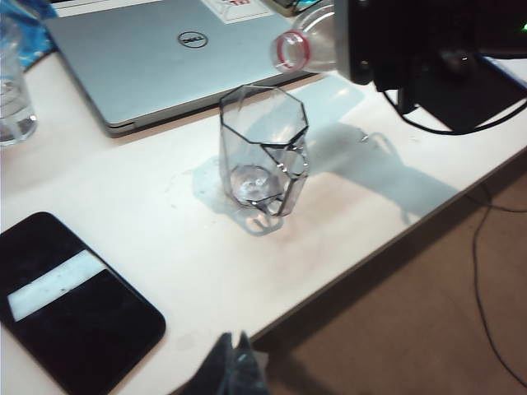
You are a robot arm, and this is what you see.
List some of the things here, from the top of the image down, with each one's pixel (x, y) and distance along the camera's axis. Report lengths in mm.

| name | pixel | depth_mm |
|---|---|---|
| silver Dell laptop | [140, 67] | 467 |
| clear drinking glass | [17, 117] | 375 |
| clear drinking glass | [264, 165] | 319 |
| black smartphone | [84, 323] | 289 |

